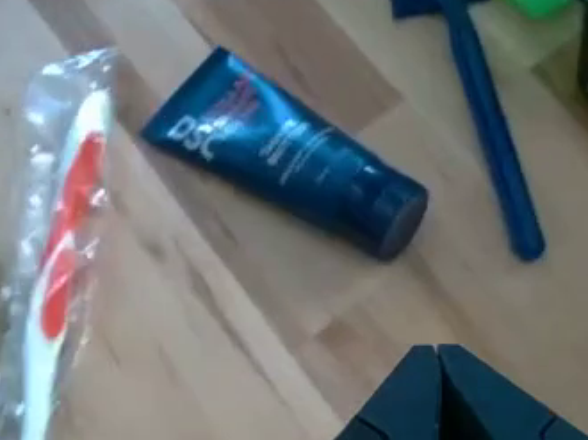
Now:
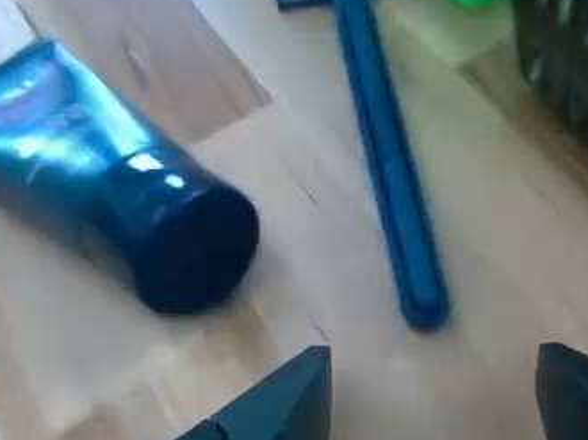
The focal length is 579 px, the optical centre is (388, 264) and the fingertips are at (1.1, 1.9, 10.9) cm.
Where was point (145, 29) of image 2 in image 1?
[291, 36]
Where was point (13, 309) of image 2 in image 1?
[259, 259]
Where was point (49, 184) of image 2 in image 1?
[300, 186]
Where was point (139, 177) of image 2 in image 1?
[372, 184]
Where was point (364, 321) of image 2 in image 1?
[489, 257]
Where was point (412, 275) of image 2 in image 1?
[524, 230]
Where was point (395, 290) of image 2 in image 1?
[508, 237]
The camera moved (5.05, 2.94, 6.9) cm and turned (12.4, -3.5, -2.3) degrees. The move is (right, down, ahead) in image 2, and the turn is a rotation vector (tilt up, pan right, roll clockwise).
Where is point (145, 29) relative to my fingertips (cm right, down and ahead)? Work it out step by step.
In image 1: (291, 36)
Lens distortion: small
Without the rotation = (291, 36) rotated by (-12.4, 3.5, 2.3) degrees = (338, 170)
Parallax in x = 338 − 145 = 193 px
Pixels from centre = 338 − 388 = -50 px
Depth = (focal length × move right − pixels from centre × move ahead) / parallax = (579 × 5.05 − (-50) × 6.9) / 193 = (2923.95 − (-345)) / 193 = 3268.95 / 193 = 16.9 cm
Right of the camera = (x − centre x) × depth / focal length = (145 − 388) × 16.9 / 579 = -7.1 cm
Down from the camera = (y − centre y) × depth / focal length = (29 − 264) × 16.9 / 579 = -6.9 cm
From the fingertips = (right, down, depth) − fingertips = (-7.1, -6.9, 16.9) − (1.1, 1.9, 10.9) = (-8.2, -8.8, 6.0) cm
Between the fingers? no
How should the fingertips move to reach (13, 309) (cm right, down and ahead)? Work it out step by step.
In image 1: (259, 259)
Lens distortion: small
Without the rotation = (259, 259) rotated by (-12.4, 3.5, 2.3) degrees = (291, 381)
Parallax in x = 291 − 13 = 278 px
Pixels from centre = 291 − 388 = -97 px
Depth = (focal length × move right − pixels from centre × move ahead) / parallax = (579 × 5.05 − (-97) × 6.9) / 278 = (2923.95 − (-669.3)) / 278 = 3593.25 / 278 = 12.9 cm
Right of the camera = (x − centre x) × depth / focal length = (13 − 388) × 12.9 / 579 = -8.4 cm
Down from the camera = (y − centre y) × depth / focal length = (309 − 264) × 12.9 / 579 = 1.0 cm
From the fingertips = (right, down, depth) − fingertips = (-8.4, 1.0, 12.9) − (1.1, 1.9, 10.9) = (-9.5, -0.9, 2.0) cm
Between the fingers? no
